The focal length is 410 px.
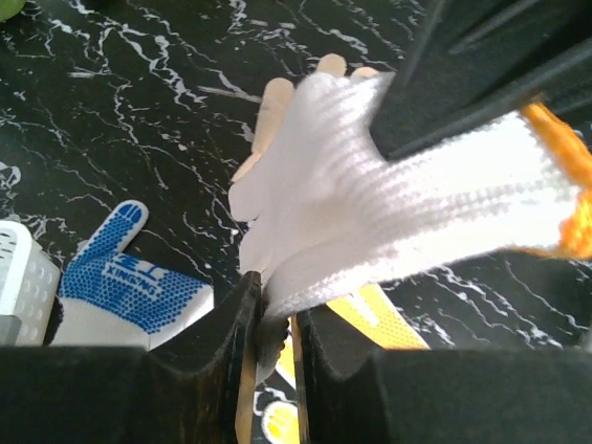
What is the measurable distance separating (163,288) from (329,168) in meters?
0.227

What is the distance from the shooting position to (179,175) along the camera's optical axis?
1.294 ft

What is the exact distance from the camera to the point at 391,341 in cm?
34.3

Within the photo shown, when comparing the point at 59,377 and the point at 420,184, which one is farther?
the point at 420,184

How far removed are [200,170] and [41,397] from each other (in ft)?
1.251

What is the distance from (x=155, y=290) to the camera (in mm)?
312

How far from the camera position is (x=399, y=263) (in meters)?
0.105

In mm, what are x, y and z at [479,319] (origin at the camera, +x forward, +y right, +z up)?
(363, 160, -86)

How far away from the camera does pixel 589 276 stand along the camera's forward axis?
39.0cm

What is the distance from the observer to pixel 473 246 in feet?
0.333

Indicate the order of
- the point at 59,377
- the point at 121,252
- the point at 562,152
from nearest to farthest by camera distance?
the point at 59,377, the point at 562,152, the point at 121,252

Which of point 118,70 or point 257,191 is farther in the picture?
point 118,70

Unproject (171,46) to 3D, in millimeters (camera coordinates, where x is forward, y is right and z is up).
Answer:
(460, -141, 198)

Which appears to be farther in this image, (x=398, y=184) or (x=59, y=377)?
(x=398, y=184)

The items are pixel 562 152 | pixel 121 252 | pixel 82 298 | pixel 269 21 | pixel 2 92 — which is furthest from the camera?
pixel 269 21

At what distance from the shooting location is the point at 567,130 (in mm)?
107

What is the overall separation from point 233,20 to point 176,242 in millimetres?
284

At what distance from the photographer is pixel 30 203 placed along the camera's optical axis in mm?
369

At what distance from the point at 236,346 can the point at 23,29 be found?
534 mm

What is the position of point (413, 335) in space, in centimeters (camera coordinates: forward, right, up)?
(34.6, 9.8, -9.5)

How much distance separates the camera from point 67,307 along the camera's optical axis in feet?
1.045

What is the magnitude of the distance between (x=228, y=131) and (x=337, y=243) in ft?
1.074

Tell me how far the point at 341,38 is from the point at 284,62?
0.078 meters
